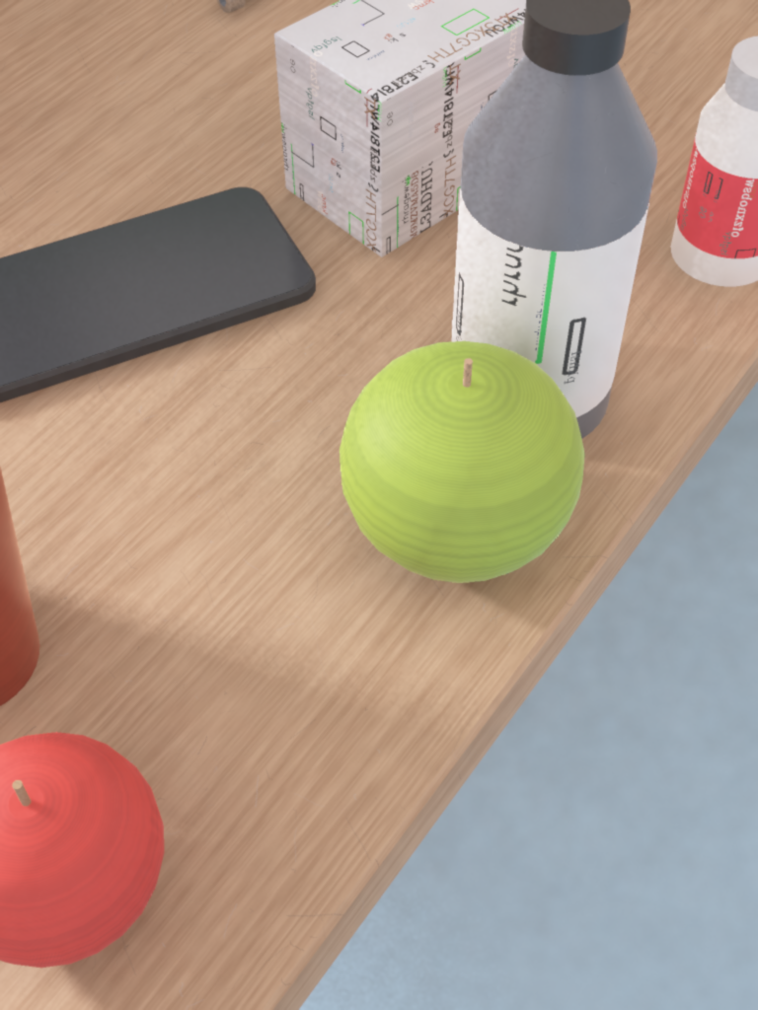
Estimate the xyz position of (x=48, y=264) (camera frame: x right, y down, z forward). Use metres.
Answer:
(-0.136, -0.099, 0.530)

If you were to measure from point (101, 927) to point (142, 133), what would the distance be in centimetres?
38.8

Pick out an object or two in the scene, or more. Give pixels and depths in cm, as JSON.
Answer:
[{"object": "box", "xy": [389, 107], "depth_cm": 48.7}]

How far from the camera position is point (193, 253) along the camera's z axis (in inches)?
20.99

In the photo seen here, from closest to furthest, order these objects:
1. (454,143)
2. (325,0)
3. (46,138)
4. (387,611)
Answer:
(387,611) → (454,143) → (46,138) → (325,0)

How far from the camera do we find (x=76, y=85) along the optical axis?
2.037 ft

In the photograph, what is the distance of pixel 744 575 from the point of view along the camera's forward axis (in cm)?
132.3

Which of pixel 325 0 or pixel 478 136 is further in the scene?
pixel 325 0

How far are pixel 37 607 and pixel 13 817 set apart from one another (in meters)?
0.119

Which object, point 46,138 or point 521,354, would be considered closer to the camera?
point 521,354

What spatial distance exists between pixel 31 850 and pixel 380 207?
301 millimetres

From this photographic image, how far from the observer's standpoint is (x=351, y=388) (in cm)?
49.7

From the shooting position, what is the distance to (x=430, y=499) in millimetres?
390

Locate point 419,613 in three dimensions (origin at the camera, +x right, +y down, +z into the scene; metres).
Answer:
(0.014, 0.037, 0.433)

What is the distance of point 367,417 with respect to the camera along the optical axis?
15.94 inches

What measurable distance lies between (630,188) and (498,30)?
0.153m

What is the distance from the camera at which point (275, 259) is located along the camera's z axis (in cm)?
53.1

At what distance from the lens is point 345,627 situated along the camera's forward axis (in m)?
0.430
